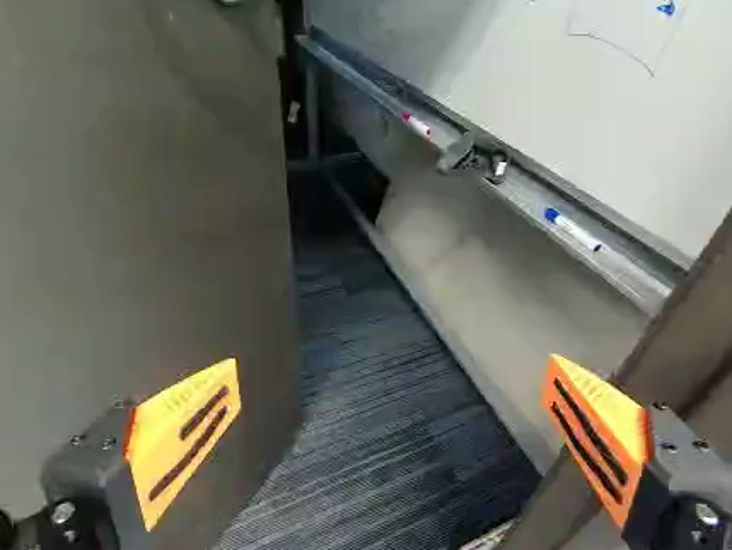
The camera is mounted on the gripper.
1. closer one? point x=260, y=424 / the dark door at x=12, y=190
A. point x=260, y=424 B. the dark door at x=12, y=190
B
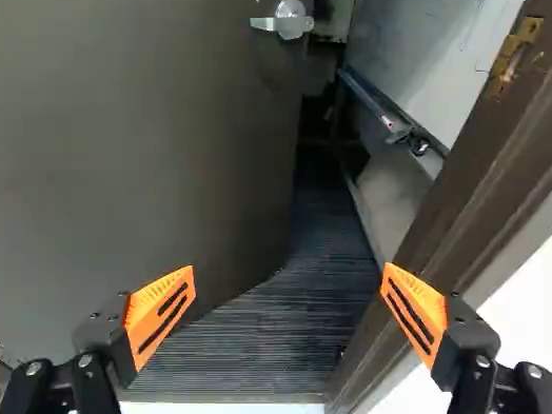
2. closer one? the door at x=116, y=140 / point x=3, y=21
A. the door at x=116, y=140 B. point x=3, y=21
B
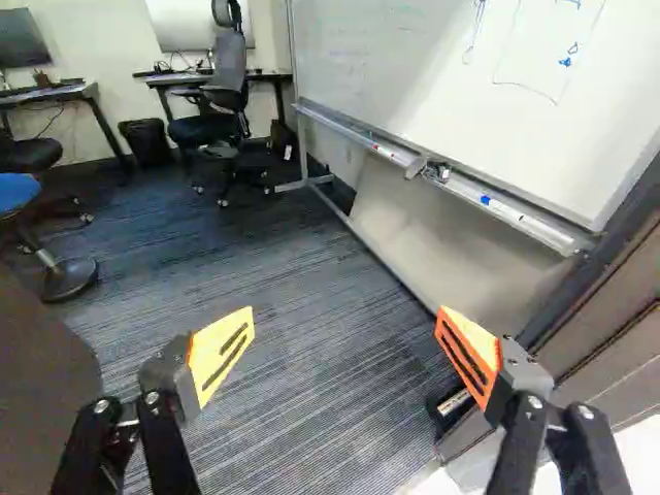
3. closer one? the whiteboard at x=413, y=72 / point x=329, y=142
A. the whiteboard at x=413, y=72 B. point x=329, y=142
A
